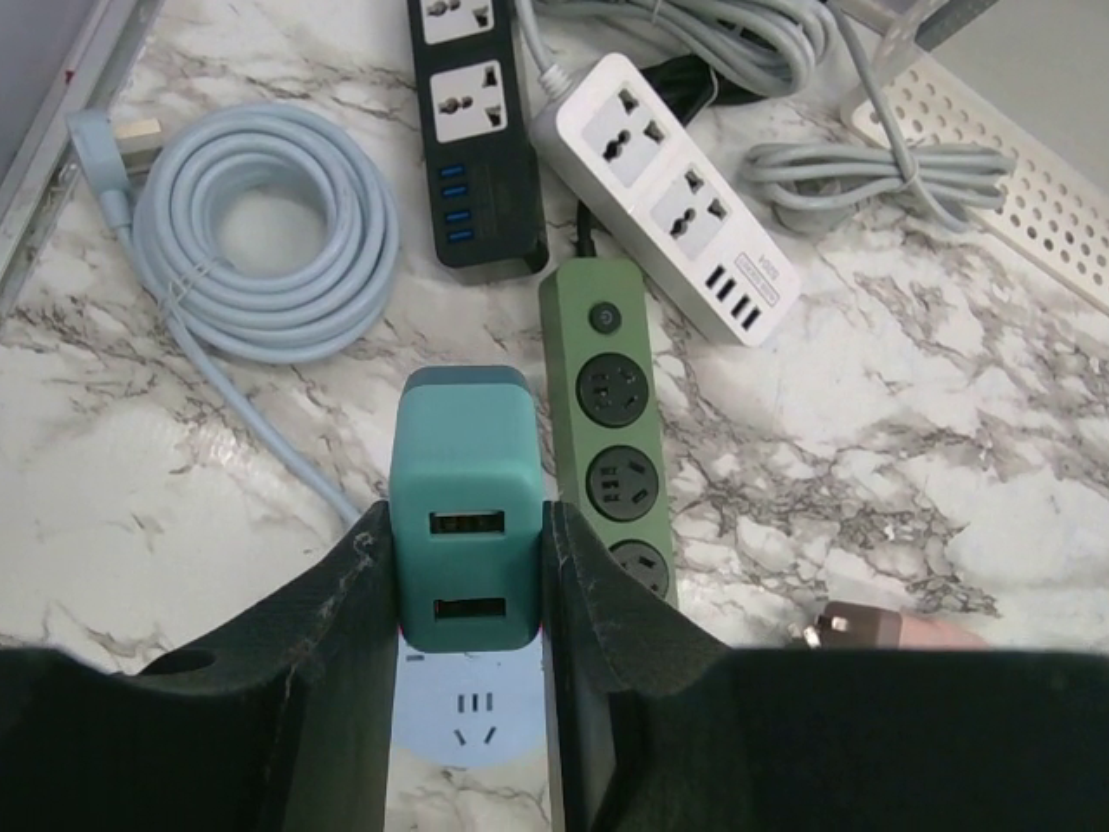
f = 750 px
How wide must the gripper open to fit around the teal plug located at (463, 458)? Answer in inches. About 1.0in.
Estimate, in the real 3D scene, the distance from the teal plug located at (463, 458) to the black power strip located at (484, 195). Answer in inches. About 9.5in.
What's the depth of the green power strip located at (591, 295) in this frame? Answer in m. About 0.365m.
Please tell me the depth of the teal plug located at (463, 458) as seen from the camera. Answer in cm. About 12.9cm.
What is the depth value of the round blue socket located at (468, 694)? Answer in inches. About 12.9in.
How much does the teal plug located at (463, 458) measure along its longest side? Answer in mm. About 55mm.
